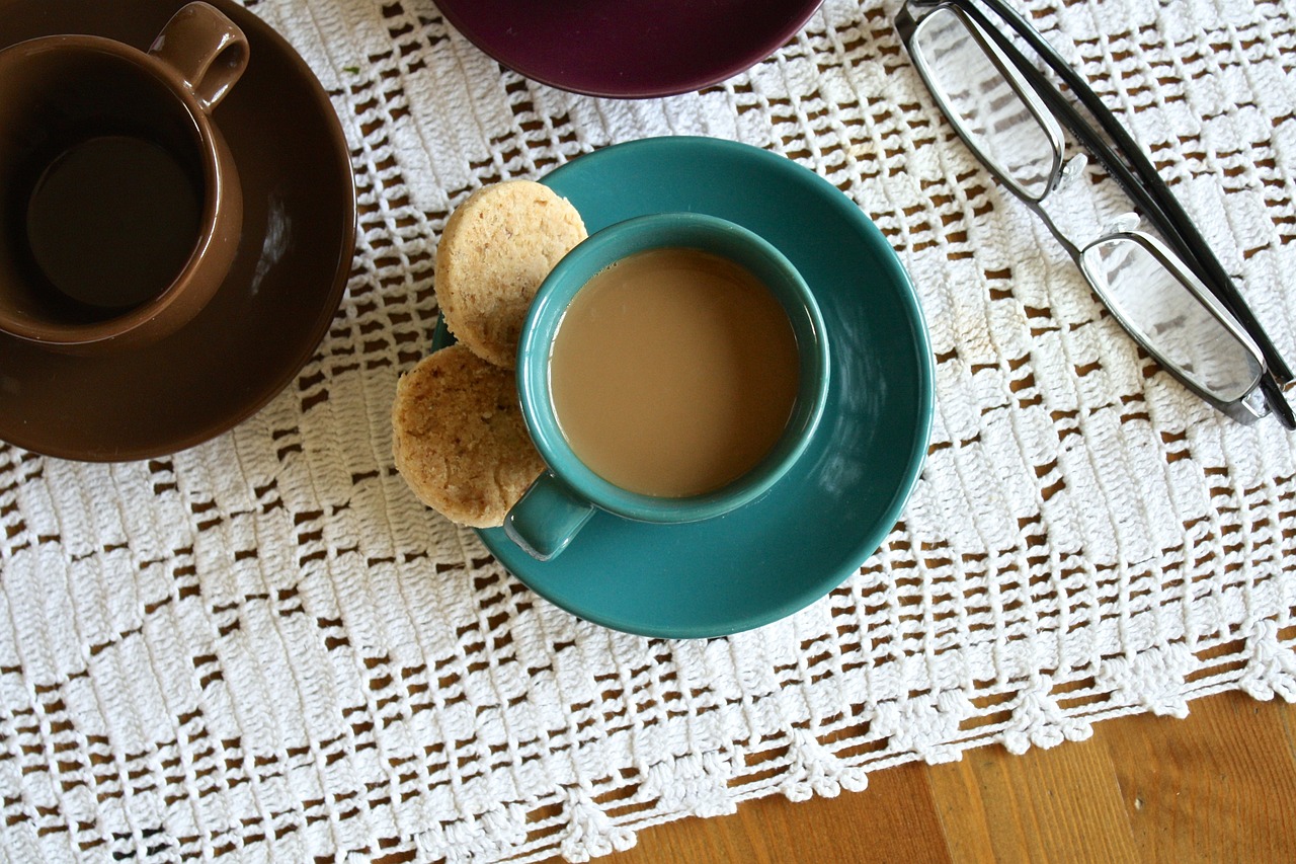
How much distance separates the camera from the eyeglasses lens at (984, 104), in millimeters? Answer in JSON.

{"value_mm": 356}

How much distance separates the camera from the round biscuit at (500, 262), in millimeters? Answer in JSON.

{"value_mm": 307}

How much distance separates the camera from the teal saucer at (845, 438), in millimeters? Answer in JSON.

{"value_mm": 319}

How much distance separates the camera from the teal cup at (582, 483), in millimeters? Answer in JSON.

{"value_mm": 282}

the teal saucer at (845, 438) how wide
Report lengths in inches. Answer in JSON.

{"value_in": 4.7}

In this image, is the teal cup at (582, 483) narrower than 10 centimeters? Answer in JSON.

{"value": true}

